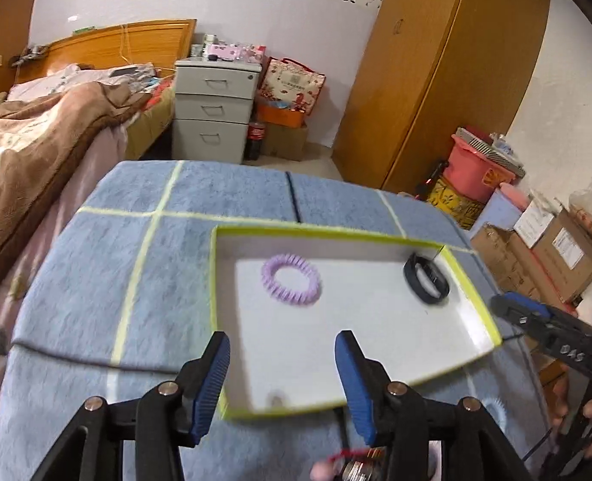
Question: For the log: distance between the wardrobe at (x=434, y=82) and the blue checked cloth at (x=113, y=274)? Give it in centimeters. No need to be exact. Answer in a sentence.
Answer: I'd say 114 cm.

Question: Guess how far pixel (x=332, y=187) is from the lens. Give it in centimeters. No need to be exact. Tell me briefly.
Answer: Roughly 38 cm.

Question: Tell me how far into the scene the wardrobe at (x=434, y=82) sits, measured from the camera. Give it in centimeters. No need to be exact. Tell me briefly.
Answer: Estimated at 79 cm.

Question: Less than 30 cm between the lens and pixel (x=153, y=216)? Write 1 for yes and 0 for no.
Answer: 1

